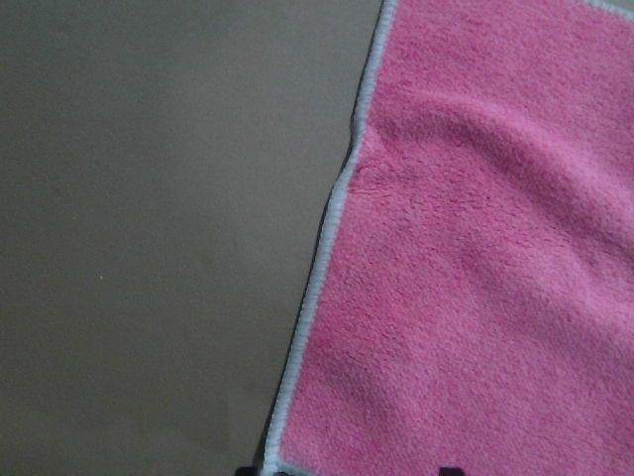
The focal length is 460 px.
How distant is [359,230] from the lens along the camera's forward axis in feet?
0.621

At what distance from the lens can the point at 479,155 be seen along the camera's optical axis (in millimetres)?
198

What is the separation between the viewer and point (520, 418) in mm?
189

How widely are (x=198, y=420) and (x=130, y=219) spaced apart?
8.3 cm

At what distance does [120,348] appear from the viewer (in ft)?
0.579

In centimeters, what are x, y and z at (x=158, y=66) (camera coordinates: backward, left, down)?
(-18.8, 6.5, -7.1)

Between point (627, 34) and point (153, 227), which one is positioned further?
point (627, 34)

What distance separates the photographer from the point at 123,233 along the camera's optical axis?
0.180 m

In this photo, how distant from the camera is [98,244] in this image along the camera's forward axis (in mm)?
179

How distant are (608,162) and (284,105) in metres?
0.146

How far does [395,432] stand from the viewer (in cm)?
18.1

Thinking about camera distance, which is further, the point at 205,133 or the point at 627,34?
the point at 627,34

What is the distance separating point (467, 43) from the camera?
0.664ft

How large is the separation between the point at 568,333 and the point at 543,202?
0.056 meters

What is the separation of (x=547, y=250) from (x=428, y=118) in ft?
0.249

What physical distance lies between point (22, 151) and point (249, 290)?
10.3 centimetres

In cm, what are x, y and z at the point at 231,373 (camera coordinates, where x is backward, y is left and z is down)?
(-18.1, 3.4, 5.2)

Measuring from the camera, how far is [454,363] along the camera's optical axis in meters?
0.188

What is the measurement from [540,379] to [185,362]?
145mm

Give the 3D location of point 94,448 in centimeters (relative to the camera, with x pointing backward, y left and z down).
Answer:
(-17.2, 8.3, 7.8)
